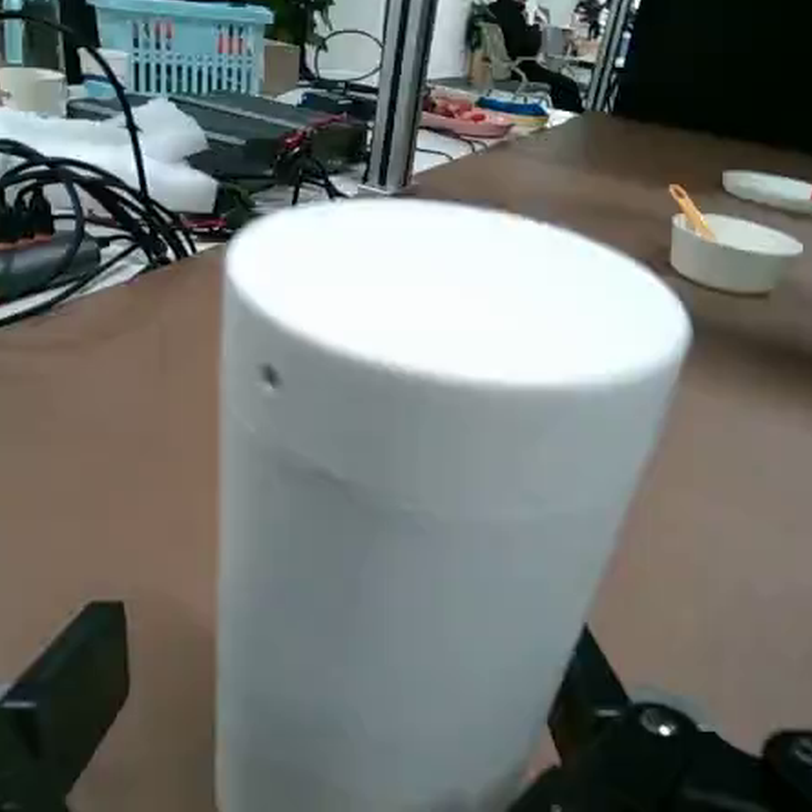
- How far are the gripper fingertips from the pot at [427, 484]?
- 93 mm.
